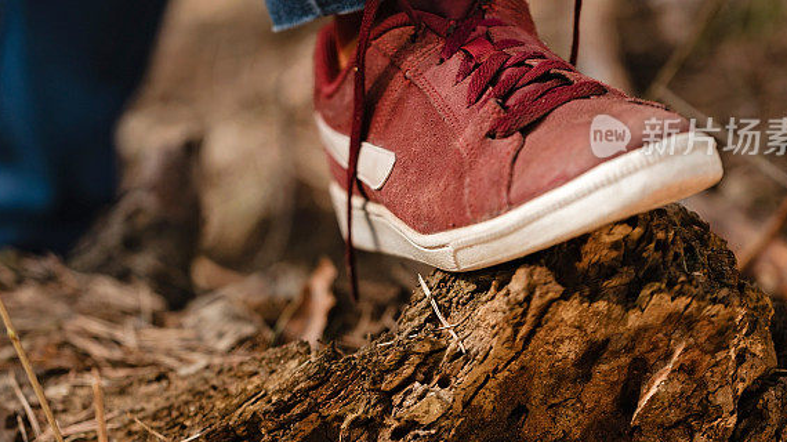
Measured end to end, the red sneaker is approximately 258mm.
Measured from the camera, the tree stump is 693mm away.
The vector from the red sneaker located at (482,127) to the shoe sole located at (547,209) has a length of 80mm.
